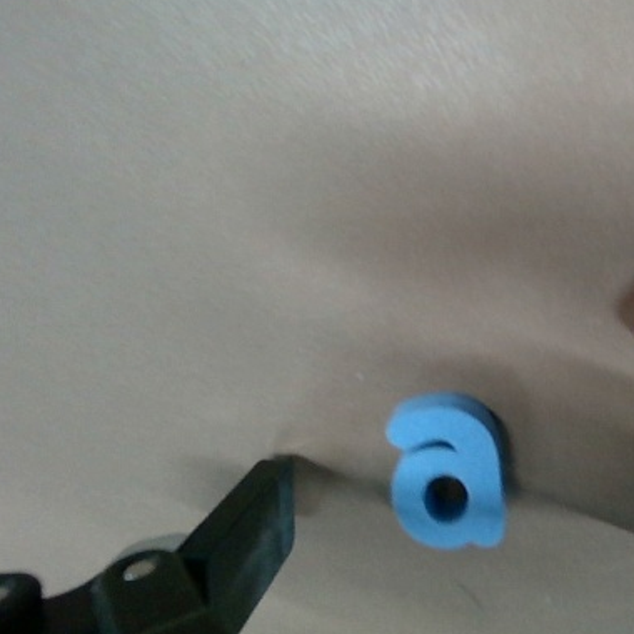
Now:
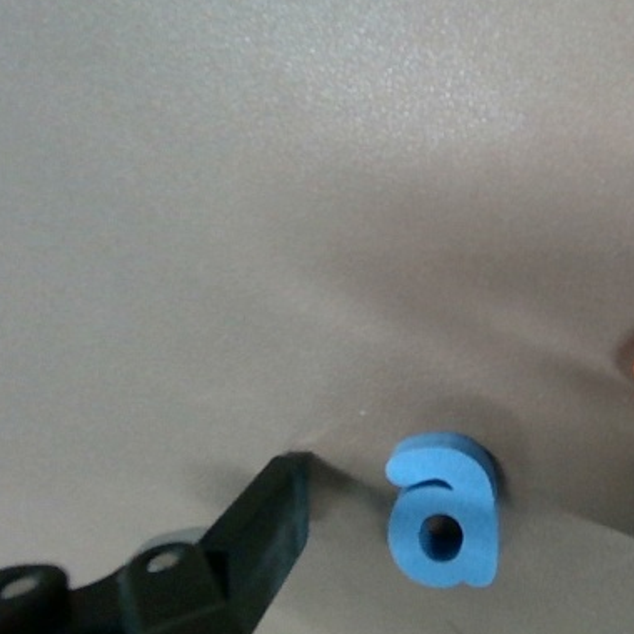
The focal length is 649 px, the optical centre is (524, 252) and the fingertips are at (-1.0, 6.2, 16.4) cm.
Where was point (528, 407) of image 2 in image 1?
[529, 364]
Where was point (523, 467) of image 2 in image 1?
[527, 425]
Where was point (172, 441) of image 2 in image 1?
[158, 428]
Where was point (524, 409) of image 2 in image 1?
[526, 366]
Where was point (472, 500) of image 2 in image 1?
[476, 460]
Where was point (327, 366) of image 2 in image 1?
[321, 329]
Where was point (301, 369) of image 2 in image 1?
[294, 334]
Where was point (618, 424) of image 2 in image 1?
[623, 380]
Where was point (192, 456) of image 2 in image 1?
[180, 441]
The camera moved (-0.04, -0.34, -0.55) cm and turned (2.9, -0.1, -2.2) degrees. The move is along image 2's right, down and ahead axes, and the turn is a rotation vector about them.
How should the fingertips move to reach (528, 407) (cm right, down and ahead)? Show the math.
In image 1: (529, 364)
Lens distortion: small
With the camera's turn undone = (529, 364) rotated by (-2.9, 0.1, 2.2) degrees = (525, 398)
Parallax in y = 398 - 407 = -9 px, too small to triangulate
Depth by eye ≈ 14.5 cm
Right of the camera = (x - centre x) × depth / focal length = (528 - 524) × 14.5 / 649 = 0.1 cm
Down from the camera = (y - centre y) × depth / focal length = (407 - 252) × 14.5 / 649 = 3.5 cm
From the fingertips = (right, down, depth) - fingertips = (0.1, 3.5, 14.5) - (-1.0, 6.2, 16.4) = (1.1, -2.7, -1.9) cm
Between the fingers? no
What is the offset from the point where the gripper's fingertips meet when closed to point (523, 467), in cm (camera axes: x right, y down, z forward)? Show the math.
In image 1: (527, 425)
Lens distortion: small
With the camera's turn undone = (527, 425) rotated by (-2.9, 0.1, 2.2) degrees = (521, 461)
Parallax in y = 461 - 467 = -6 px, too small to triangulate
Depth by eye ≈ 14.7 cm
Right of the camera = (x - centre x) × depth / focal length = (523 - 524) × 14.7 / 649 = 0.0 cm
Down from the camera = (y - centre y) × depth / focal length = (467 - 252) × 14.7 / 649 = 4.9 cm
From the fingertips = (right, down, depth) - fingertips = (0.0, 4.9, 14.7) - (-1.0, 6.2, 16.4) = (1.0, -1.3, -1.7) cm
Between the fingers? maybe
